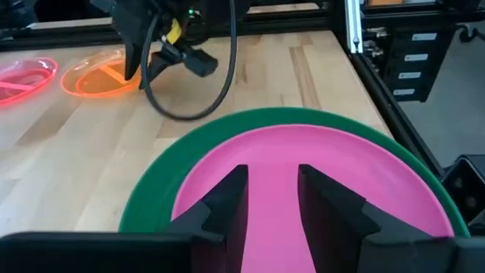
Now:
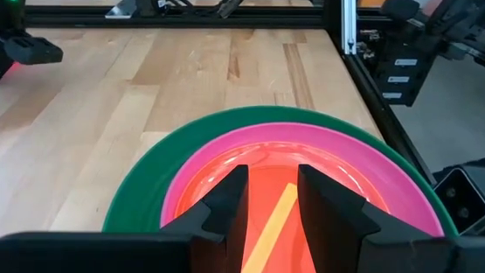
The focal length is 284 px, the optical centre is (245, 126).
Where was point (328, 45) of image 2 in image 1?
[334, 45]
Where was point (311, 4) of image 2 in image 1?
[317, 7]
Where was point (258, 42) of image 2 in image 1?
[264, 47]
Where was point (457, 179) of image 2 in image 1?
[463, 169]
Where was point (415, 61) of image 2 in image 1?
[426, 56]
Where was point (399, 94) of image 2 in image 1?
[412, 90]
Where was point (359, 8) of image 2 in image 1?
[369, 7]
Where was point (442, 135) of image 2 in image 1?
[466, 130]
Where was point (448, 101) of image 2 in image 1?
[470, 95]
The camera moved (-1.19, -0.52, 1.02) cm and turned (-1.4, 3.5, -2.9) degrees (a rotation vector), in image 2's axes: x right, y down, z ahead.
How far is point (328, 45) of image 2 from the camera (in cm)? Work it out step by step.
Match in image 1: (334, 45)
Lens distortion: small
With the camera's turn undone = (334, 45) rotated by (1.4, -3.5, 2.9) degrees = (320, 43)
Parallax in x = 320 - 328 = -8 px, too small to triangulate
Depth ≈ 51.2 cm
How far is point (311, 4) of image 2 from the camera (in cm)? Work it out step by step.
Match in image 1: (317, 7)
Lens distortion: small
With the camera's turn undone = (317, 7) rotated by (1.4, -3.5, 2.9) degrees = (305, 4)
Parallax in x = 305 - 311 = -6 px, too small to triangulate
Depth ≈ 62.6 cm
